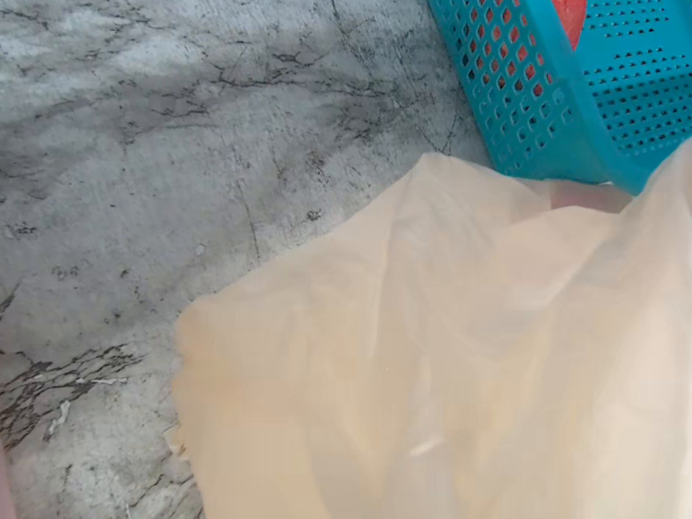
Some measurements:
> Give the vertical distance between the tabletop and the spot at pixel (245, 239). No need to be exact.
about 0 millimetres
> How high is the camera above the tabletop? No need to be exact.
about 243 millimetres
